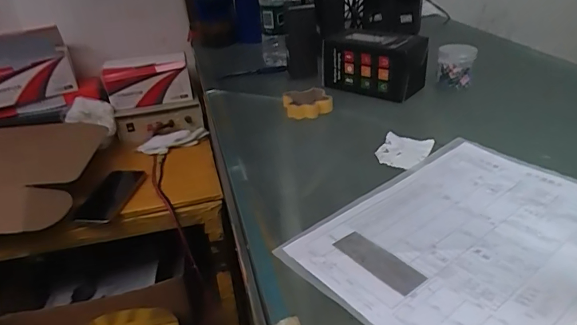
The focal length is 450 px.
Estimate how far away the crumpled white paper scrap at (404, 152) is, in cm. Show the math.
Endpoints: (379, 146), (428, 155)
True size ≈ 6.3 cm
Size in the image = √((428 - 379)² + (155 - 146)²) = 50 px
Distance from the camera = focal length × true size / size in the image = 450 × 6.3 / 50 = 56.7 cm
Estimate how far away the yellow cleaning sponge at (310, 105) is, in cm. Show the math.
Endpoints: (283, 107), (332, 99)
True size ≈ 7.7 cm
Size in the image = √((332 - 283)² + (107 - 99)²) = 50 px
Distance from the camera = focal length × true size / size in the image = 450 × 7.7 / 50 = 69.3 cm
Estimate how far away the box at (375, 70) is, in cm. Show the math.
Endpoints: (322, 60), (426, 69)
True size ≈ 17.4 cm
Size in the image = √((426 - 322)² + (69 - 60)²) = 104 px
Distance from the camera = focal length × true size / size in the image = 450 × 17.4 / 104 = 75.3 cm
